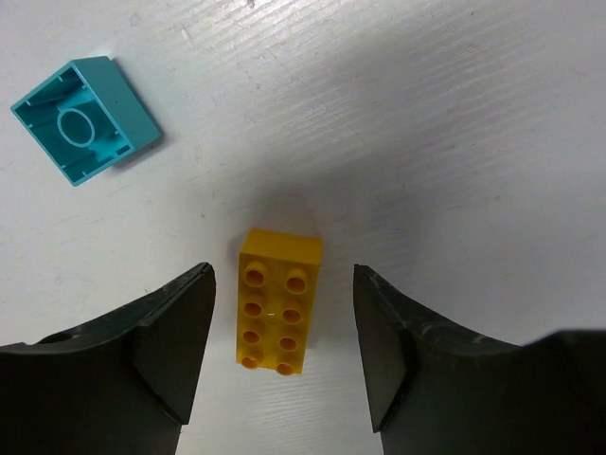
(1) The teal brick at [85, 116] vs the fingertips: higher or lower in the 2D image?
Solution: higher
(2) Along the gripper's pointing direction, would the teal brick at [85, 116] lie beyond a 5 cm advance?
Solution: no
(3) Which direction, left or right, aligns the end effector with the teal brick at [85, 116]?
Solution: left
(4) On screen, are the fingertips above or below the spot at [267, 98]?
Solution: below
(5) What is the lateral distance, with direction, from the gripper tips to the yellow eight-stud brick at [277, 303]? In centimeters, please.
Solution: left: 0.2 cm
